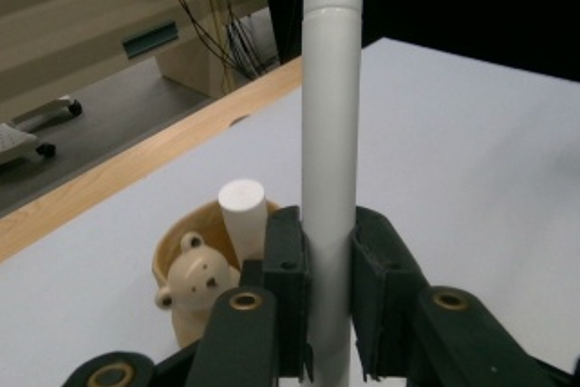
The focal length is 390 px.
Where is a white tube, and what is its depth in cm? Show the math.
Location: (320, 18)
Edges: (301, 216), (354, 217)
Span in pixels = sqrt((354 - 301)^2 + (217 - 216)^2) = 53 px
Actual span: about 1.2 cm
Depth = focal length * actual span / span in pixels = 390 * 1.2 / 53 = 8.8 cm
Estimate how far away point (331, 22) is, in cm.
8.1
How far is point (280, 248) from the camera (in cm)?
8.5
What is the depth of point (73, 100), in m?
1.872
